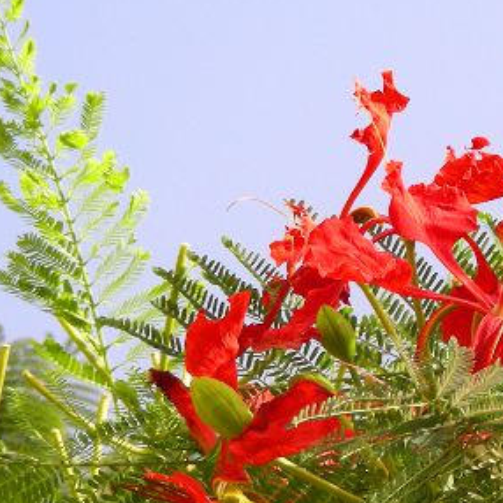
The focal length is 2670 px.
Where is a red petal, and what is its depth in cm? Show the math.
Position in the image: (375, 127)
Edge pixels: (345, 213), (389, 71)
Size in the image = sqrt((389 - 345)**2 + (213 - 71)**2) = 149 px
Actual size ~ 6.1 cm
Depth = focal length * actual size / size in the image = 2670 * 6.1 / 149 = 109.3 cm
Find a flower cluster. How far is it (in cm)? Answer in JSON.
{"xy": [500, 277], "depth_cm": 108.0}
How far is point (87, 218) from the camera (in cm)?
132.6
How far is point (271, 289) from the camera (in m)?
1.11
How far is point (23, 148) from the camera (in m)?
1.33
